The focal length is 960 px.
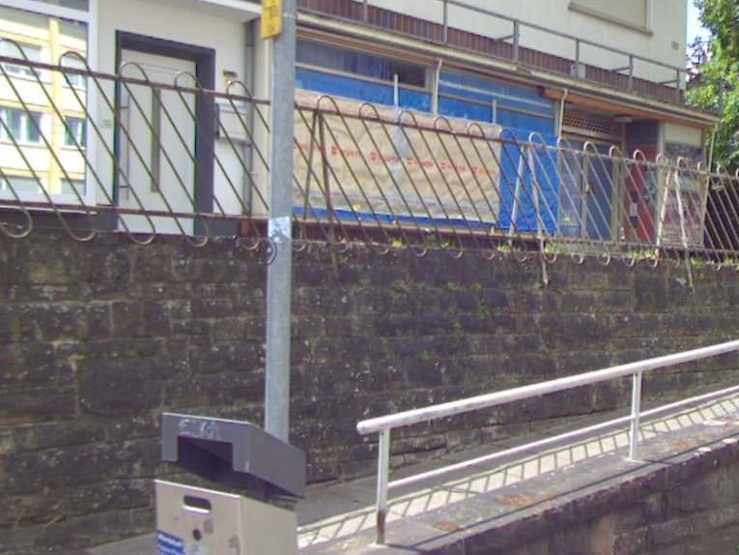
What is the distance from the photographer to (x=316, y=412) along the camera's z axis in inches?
236

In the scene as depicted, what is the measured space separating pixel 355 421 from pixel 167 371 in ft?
4.62

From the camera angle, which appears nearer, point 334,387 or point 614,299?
point 334,387

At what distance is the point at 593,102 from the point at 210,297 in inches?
496

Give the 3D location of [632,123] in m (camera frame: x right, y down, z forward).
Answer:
(4.99, -2.81, 18.03)

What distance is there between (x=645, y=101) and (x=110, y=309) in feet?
45.3

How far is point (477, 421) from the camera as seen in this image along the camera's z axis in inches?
271

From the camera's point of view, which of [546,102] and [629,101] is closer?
[546,102]

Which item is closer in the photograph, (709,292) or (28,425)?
(28,425)

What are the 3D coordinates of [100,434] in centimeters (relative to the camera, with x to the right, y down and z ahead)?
(-143, 81, 517)

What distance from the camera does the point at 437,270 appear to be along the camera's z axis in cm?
686

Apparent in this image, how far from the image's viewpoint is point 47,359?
16.5ft

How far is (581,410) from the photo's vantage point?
7.59 meters

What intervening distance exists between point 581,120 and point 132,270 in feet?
43.6

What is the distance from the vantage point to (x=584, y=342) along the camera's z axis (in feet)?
25.5

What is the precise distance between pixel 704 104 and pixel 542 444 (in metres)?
13.2

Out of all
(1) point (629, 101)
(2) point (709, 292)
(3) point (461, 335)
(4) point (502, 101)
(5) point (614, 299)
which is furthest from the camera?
(1) point (629, 101)

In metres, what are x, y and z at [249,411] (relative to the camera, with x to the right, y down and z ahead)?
(-0.71, 0.77, 5.73)

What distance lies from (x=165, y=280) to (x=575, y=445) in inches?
117

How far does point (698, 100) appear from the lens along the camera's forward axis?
18003 millimetres

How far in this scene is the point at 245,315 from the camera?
5.87 metres

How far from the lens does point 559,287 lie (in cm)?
767

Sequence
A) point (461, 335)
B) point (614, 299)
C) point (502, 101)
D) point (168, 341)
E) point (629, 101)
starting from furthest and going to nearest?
1. point (629, 101)
2. point (502, 101)
3. point (614, 299)
4. point (461, 335)
5. point (168, 341)
